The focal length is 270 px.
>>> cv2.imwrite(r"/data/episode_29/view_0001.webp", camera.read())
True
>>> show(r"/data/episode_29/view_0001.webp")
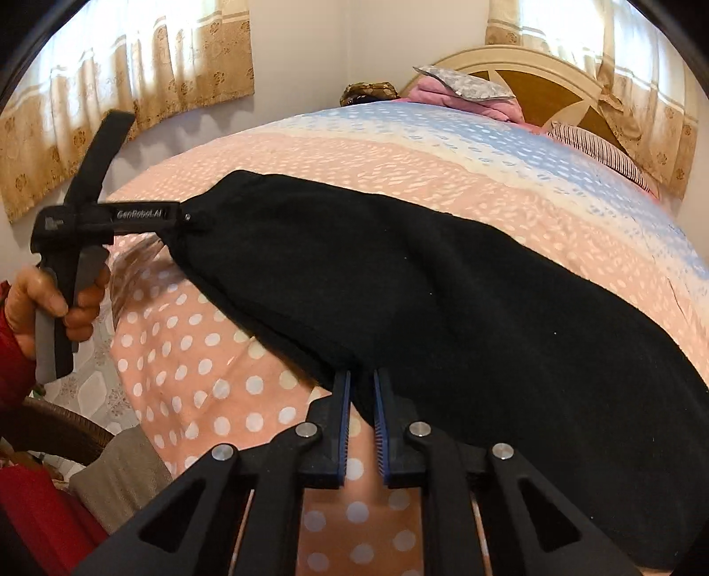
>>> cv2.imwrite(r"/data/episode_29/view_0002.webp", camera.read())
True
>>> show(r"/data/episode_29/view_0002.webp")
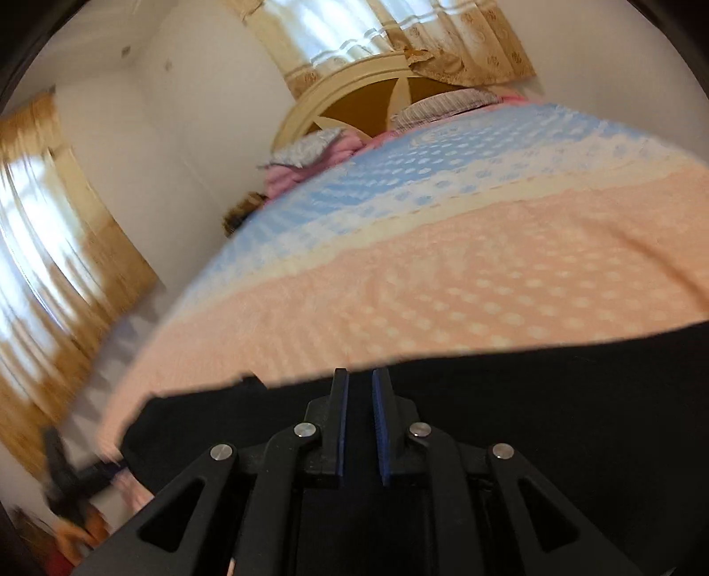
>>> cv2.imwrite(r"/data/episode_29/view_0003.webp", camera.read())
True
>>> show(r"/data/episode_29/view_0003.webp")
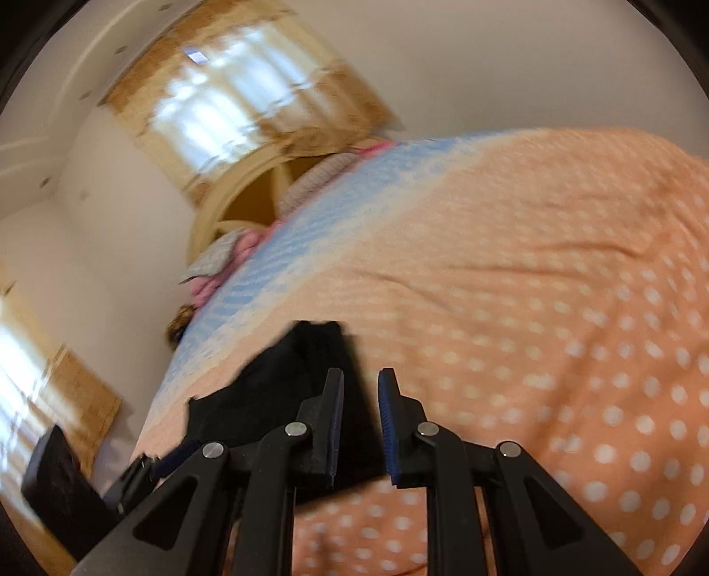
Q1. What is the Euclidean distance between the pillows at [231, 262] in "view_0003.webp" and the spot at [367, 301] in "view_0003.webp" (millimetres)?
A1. 1455

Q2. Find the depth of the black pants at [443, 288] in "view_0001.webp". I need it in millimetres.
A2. 145

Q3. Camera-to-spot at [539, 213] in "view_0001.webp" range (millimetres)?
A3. 250

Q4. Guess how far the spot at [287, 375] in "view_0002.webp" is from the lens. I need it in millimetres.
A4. 235

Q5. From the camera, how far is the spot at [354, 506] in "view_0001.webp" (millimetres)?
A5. 86

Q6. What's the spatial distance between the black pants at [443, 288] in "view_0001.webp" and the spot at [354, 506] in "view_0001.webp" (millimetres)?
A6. 116

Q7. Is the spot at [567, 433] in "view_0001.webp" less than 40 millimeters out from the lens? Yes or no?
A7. No.

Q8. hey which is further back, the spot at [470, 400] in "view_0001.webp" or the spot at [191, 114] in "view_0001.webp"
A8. spot at [191, 114] in "view_0001.webp"

